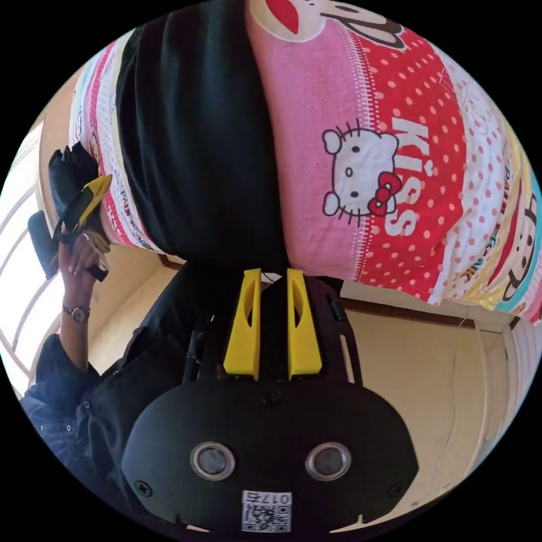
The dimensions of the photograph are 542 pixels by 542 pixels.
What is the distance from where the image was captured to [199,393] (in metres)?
0.04

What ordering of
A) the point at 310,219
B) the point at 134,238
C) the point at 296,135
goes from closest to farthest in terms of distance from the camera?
the point at 296,135
the point at 310,219
the point at 134,238

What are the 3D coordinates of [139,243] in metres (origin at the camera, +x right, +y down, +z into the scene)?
(-0.286, -0.072, 0.267)

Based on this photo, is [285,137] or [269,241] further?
[269,241]

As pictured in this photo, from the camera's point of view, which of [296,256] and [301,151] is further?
[296,256]

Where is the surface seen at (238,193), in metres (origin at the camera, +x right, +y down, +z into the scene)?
(-0.028, -0.071, 0.122)

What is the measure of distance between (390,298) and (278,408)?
0.88m

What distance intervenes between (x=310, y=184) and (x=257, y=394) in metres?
0.13

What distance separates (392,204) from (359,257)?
53 mm

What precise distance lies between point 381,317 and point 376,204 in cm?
80.7

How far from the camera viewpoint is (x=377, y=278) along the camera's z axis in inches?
5.37

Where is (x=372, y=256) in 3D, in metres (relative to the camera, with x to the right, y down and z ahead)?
(0.087, -0.017, 0.118)

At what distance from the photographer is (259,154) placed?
96 millimetres

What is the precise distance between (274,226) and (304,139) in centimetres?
7.4

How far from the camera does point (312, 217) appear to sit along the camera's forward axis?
4.58 inches

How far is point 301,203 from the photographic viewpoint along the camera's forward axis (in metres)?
0.11

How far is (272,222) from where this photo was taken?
0.13 metres

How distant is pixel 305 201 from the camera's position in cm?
11.1

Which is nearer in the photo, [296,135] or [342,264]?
[296,135]

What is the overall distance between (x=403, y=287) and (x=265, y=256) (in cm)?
15.3

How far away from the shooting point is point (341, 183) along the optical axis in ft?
0.30

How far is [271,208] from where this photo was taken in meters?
0.12

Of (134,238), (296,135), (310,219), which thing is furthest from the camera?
(134,238)
